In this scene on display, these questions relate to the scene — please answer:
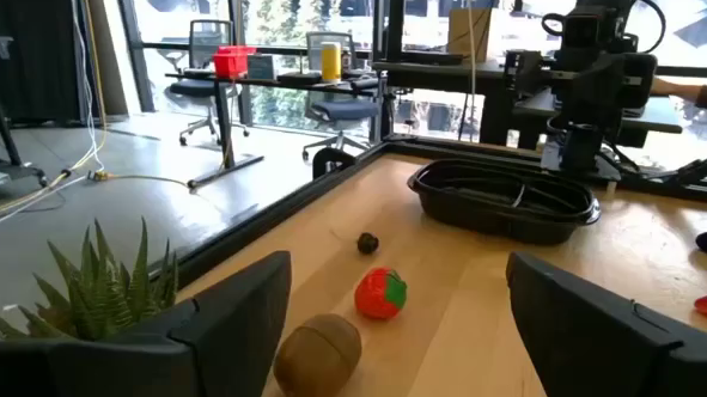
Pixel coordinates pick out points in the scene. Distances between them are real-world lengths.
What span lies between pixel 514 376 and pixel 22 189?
313.5 cm

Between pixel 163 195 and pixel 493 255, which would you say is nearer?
pixel 493 255

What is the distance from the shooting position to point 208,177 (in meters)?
2.684

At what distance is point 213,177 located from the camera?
2.721 metres

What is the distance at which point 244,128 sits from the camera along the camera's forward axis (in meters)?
3.669

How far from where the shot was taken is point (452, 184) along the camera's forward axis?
60.3 centimetres

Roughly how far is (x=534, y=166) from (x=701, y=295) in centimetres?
36.0

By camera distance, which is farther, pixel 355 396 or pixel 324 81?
pixel 324 81

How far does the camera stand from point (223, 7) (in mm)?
3458

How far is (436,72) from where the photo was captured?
106.3 cm

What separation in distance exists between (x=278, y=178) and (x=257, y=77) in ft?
2.429

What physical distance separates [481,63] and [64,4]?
3.647m

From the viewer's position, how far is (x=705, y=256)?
17.50 inches

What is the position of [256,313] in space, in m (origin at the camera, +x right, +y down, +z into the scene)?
(-0.020, 0.024, 0.082)

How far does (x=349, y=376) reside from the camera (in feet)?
0.901

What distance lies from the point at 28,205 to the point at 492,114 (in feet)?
8.537

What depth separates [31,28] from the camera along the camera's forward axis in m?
3.268

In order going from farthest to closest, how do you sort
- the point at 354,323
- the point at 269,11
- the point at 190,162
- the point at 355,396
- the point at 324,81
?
1. the point at 269,11
2. the point at 190,162
3. the point at 324,81
4. the point at 354,323
5. the point at 355,396

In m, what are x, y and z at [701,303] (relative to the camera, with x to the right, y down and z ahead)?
(0.338, 0.101, 0.360)

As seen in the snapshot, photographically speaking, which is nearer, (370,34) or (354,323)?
(354,323)

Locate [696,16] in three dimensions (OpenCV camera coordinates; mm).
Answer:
(2115, -1124, 2304)

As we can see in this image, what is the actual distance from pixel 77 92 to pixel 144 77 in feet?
2.172

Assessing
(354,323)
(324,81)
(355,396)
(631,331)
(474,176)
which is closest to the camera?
(631,331)
